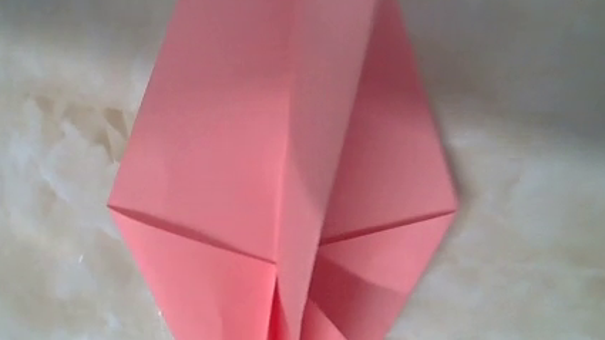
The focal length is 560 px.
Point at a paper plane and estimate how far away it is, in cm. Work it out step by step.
Position in the image: (285, 197)
Opposite edges: (126, 147), (432, 256)
Span in the image = √((432 − 126)² + (256 − 147)²) = 325 px
Physical span ≈ 10.3 cm
Distance = focal length × physical span / span in the image = 560 × 10.3 / 325 = 17.7 cm
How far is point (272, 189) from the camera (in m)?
0.183
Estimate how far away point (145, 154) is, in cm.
18.5
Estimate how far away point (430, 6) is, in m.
0.164
